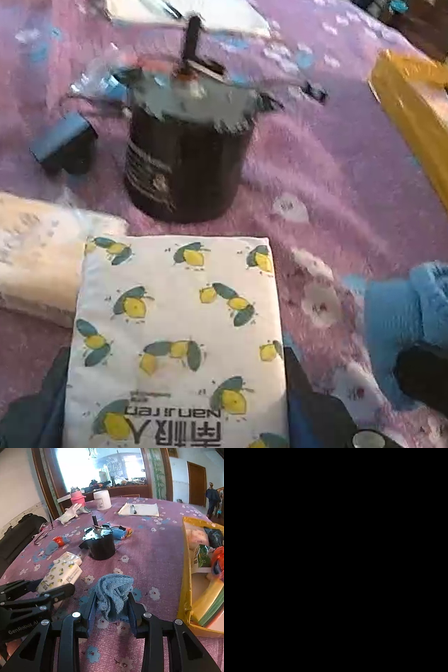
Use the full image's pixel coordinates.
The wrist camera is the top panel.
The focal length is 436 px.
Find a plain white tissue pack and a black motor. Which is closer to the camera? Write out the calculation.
Plain white tissue pack: pixel (29, 262), depth ≈ 15.2 cm
Black motor: pixel (188, 160), depth ≈ 18.0 cm
Compare the depths: 15.2 < 18.0
Closer to the camera: plain white tissue pack
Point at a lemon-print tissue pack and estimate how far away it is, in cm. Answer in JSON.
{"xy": [178, 368], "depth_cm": 9.8}
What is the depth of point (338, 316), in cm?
17.8
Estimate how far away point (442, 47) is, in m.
2.383
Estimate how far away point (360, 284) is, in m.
0.193
